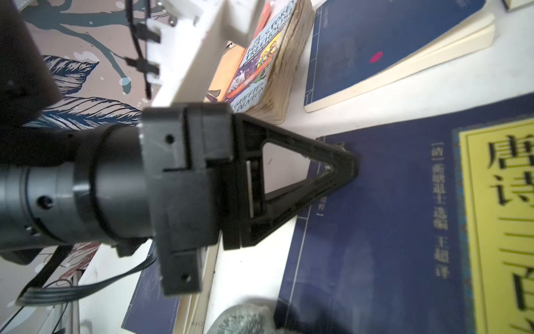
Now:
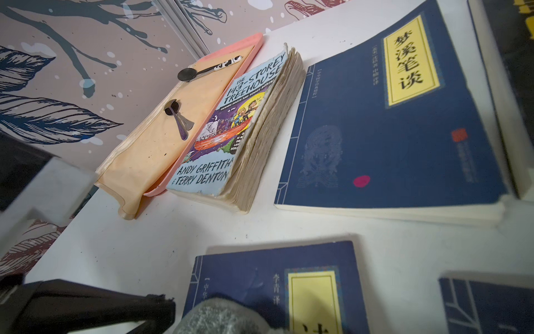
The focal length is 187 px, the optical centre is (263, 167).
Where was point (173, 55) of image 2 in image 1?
hidden
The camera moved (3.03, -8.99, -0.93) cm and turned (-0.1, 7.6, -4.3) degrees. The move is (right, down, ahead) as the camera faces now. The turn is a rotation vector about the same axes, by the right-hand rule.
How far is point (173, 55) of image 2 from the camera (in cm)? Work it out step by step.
In image 1: hidden, so can't triangulate
Depth by eye: about 55.8 cm
